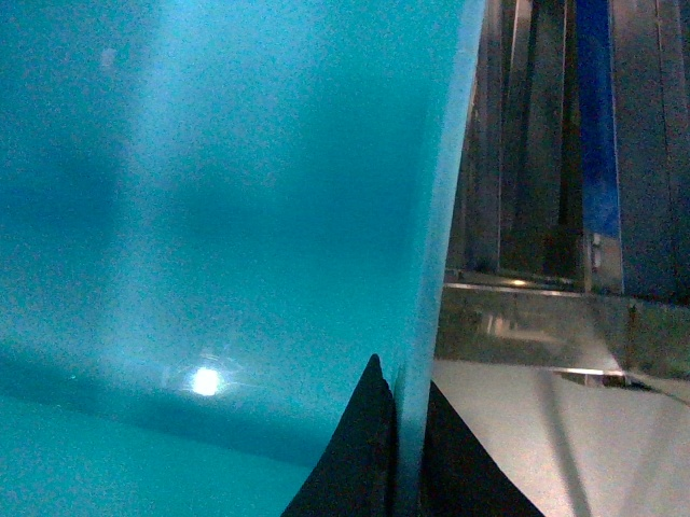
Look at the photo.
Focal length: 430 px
Say which is more distant from the camera: point (403, 466) or point (208, 162). -> point (208, 162)
What distance is point (191, 439) from the camera at? -> 17.7 cm
Camera distance of point (232, 411)? -> 17.3 cm
